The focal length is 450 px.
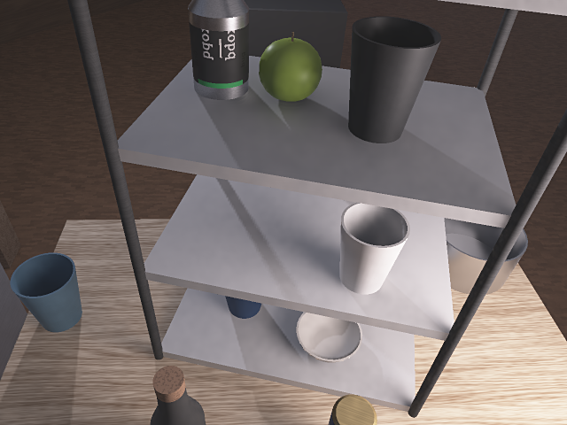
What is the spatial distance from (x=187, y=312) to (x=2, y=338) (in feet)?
1.819

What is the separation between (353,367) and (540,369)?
31.4 cm

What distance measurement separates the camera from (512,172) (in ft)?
8.046

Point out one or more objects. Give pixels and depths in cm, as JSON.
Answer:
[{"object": "cup", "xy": [387, 74], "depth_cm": 42.9}]

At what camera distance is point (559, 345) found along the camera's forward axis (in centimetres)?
77.2

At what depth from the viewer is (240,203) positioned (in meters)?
0.691

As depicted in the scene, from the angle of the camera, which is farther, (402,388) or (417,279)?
(402,388)

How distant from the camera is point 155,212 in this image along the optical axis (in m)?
2.041

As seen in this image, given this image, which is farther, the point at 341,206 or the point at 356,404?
the point at 341,206

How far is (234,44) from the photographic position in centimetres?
50.4

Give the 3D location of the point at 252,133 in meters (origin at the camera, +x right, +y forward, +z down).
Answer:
(-0.034, 0.491, -0.086)

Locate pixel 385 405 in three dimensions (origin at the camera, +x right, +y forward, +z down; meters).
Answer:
(0.152, 0.672, 0.288)

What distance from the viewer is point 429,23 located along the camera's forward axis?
13.831 ft

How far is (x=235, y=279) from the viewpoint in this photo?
57.8cm

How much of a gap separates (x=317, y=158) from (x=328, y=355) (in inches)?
14.81

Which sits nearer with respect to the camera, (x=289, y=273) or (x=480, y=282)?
(x=480, y=282)

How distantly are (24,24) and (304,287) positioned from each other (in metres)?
3.767

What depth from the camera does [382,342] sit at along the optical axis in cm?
73.9
